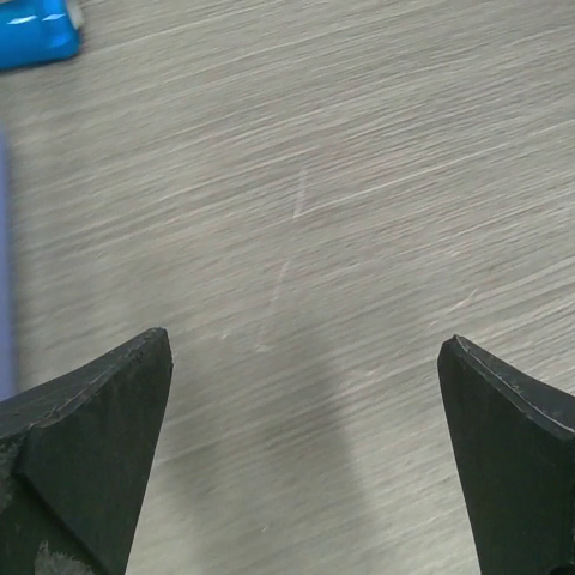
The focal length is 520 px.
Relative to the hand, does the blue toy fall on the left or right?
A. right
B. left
B
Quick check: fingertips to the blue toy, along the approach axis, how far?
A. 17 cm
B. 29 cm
A
